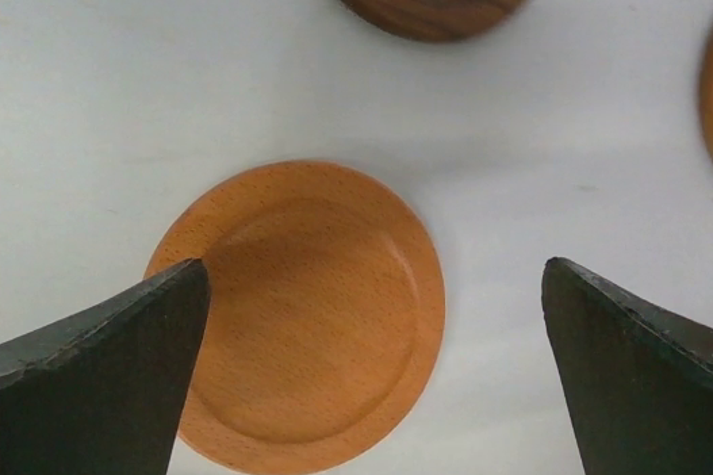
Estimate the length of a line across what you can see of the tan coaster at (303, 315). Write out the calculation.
Physical span: about 9.1 cm
Edges: (270, 164), (334, 465)
Span in pixels = sqrt((334 - 270)^2 + (465 - 164)^2) = 308 px
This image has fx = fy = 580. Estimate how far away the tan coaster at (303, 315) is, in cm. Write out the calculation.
Depth = focal length * physical span / span in pixels = 580 * 9.1 / 308 = 17.1 cm
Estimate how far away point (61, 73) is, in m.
0.14
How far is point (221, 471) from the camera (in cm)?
16.3
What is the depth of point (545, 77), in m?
0.20
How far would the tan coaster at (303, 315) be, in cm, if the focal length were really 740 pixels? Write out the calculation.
Depth = focal length * physical span / span in pixels = 740 * 9.1 / 308 = 21.9 cm
